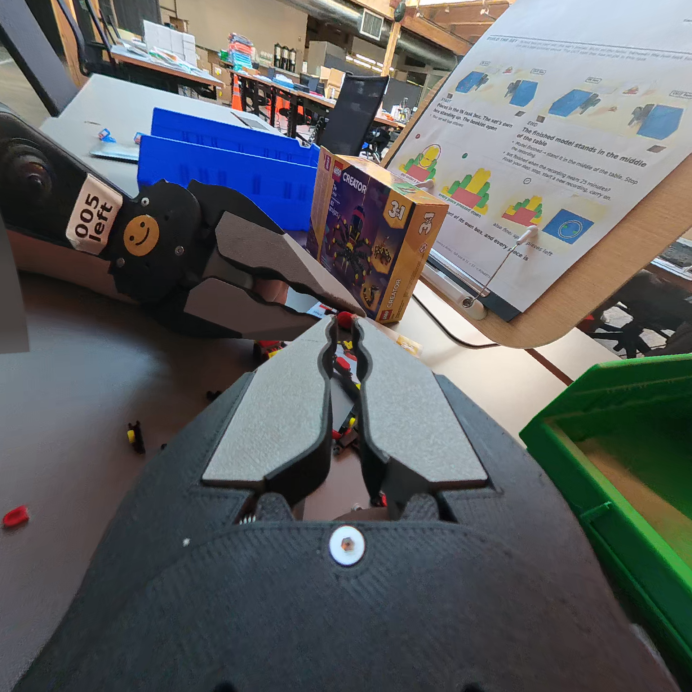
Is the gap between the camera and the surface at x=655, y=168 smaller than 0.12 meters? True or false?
false
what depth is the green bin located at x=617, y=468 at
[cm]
26.6 centimeters from the camera.
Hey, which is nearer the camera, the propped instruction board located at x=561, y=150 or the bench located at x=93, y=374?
Looks like the bench.
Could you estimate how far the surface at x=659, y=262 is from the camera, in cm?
Maybe 114.3 centimeters.
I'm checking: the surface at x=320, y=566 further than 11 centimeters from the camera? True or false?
false
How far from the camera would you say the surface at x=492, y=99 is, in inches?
Approximately 13.2 inches.
